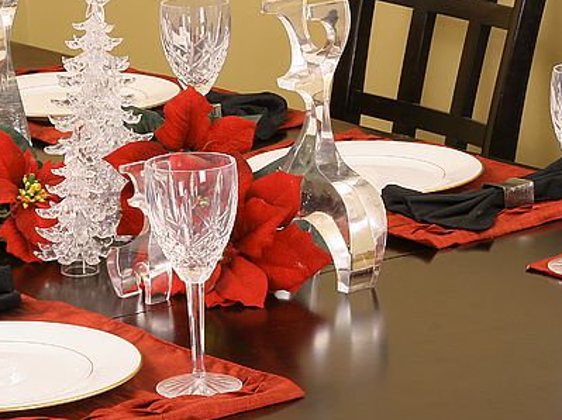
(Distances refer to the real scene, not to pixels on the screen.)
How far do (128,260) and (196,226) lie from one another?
31cm

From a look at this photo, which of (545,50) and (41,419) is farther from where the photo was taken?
(545,50)

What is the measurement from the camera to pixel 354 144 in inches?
85.6

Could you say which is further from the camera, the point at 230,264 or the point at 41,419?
the point at 230,264

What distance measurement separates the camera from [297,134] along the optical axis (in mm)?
2247

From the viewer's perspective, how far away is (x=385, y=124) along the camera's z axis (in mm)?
3387

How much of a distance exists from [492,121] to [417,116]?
17cm

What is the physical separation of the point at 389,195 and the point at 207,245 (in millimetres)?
590

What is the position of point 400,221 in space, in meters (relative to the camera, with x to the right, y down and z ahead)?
(0.13, 0.01, 1.87)

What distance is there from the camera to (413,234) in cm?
182

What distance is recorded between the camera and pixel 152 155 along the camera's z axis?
5.44 feet

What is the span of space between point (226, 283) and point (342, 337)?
13 centimetres

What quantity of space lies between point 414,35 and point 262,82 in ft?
2.69

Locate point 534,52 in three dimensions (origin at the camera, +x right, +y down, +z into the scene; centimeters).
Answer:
(41, -26, 290)

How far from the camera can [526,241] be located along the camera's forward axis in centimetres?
182

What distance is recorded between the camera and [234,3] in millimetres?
3616

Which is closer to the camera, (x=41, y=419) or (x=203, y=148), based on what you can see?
(x=41, y=419)

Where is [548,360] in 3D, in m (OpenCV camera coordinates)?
(0.22, 0.12, 1.47)

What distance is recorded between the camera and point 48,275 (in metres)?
1.72

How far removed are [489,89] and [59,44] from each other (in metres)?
1.28

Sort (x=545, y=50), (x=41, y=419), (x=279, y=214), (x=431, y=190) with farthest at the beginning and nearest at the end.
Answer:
(x=545, y=50) → (x=431, y=190) → (x=279, y=214) → (x=41, y=419)

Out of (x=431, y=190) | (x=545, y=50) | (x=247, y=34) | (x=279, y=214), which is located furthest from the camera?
(x=247, y=34)

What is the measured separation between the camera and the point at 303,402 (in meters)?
1.38
